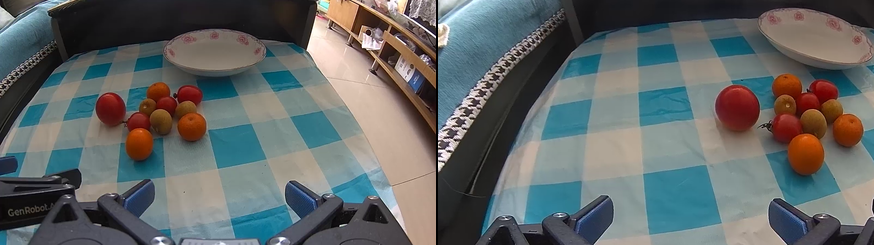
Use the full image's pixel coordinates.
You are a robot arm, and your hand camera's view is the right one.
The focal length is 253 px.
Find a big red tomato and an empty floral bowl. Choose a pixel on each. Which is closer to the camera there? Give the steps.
Big red tomato: pixel (737, 112), depth ≈ 22.5 cm
Empty floral bowl: pixel (815, 37), depth ≈ 35.1 cm
Depths: 22.5 < 35.1
Closer to the camera: big red tomato
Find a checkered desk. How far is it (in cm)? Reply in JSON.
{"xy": [632, 130], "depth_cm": 25.0}
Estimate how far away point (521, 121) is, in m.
0.327
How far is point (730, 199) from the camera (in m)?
0.199
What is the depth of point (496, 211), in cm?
18.7
